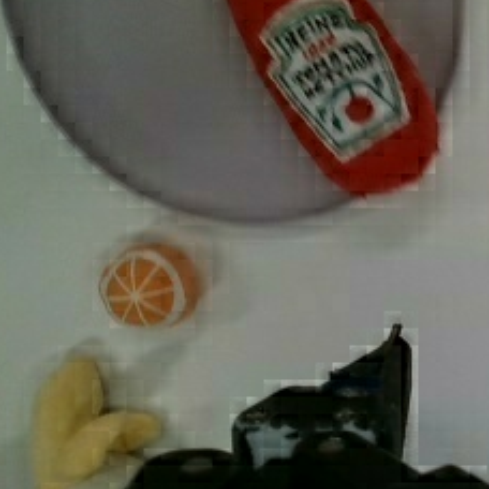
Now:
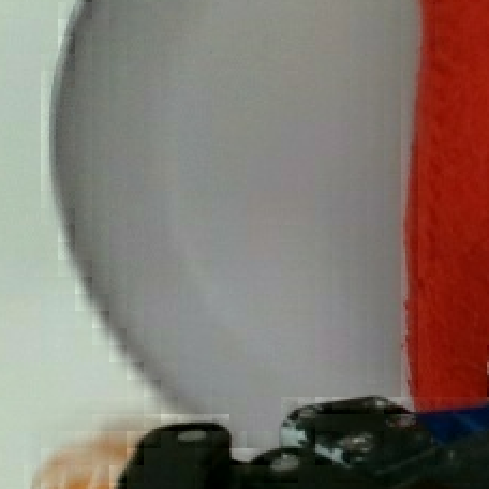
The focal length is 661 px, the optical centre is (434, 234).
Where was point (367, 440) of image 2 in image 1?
on the gripper
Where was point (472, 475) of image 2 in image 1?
on the gripper
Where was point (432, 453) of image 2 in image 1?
on the gripper
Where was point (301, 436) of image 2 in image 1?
on the gripper
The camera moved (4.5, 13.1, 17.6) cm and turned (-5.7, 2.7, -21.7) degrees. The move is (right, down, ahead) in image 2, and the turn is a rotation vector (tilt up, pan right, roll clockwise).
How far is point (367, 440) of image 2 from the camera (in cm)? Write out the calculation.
Match in image 1: it moves with the camera, so can't triangulate
Depth ≈ 10.4 cm
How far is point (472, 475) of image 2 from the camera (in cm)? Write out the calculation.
Match in image 1: it moves with the camera, so can't triangulate
Depth ≈ 8.5 cm
